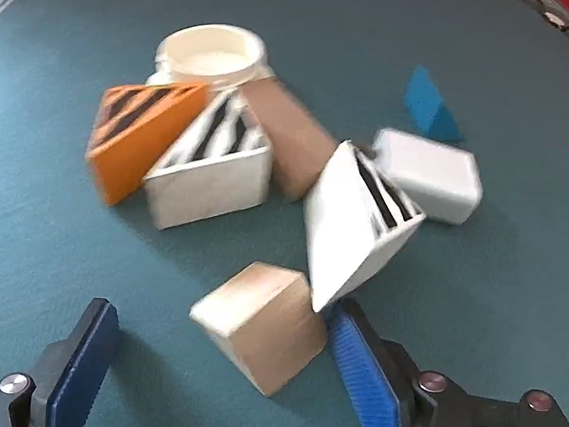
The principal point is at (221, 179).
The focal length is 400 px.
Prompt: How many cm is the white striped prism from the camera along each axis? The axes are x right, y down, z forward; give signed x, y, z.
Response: (-0.5, -0.9, 13.4)

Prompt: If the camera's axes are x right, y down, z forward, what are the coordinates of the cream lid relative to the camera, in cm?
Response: (-0.8, -7.4, 19.1)

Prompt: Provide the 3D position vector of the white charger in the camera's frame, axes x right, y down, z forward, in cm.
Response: (8.2, -1.2, 14.0)

